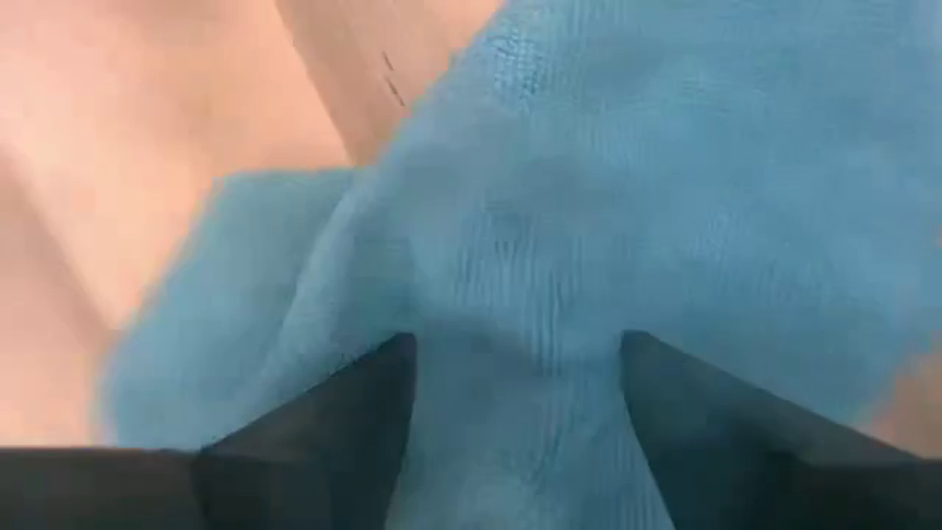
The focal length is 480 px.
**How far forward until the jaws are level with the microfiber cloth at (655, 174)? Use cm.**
1.0cm

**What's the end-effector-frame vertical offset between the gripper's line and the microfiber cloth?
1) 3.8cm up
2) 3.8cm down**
1) 3.8cm up

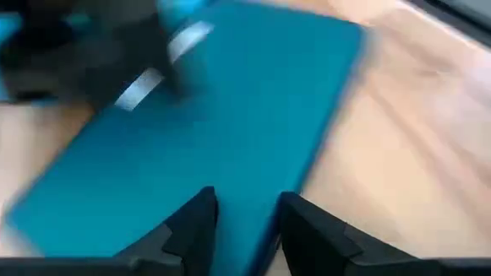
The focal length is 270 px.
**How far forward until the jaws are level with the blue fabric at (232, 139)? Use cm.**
1.2cm

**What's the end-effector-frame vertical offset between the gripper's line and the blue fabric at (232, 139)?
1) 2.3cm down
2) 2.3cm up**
2) 2.3cm up

